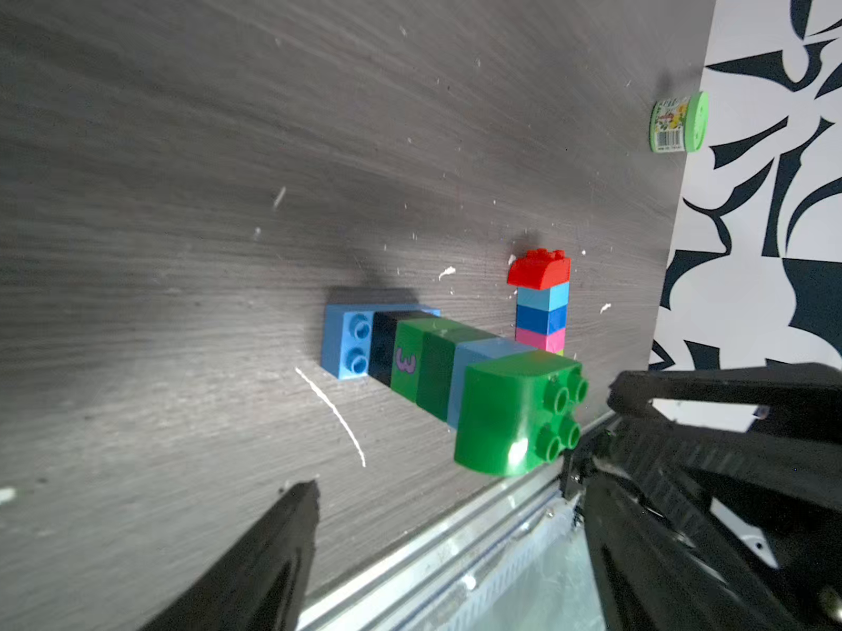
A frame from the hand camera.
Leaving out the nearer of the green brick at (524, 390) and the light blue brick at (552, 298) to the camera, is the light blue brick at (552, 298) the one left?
yes
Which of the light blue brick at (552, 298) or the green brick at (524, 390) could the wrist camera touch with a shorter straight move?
the green brick
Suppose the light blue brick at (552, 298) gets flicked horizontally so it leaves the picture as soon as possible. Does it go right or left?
right
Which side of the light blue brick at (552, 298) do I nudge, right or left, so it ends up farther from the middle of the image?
left
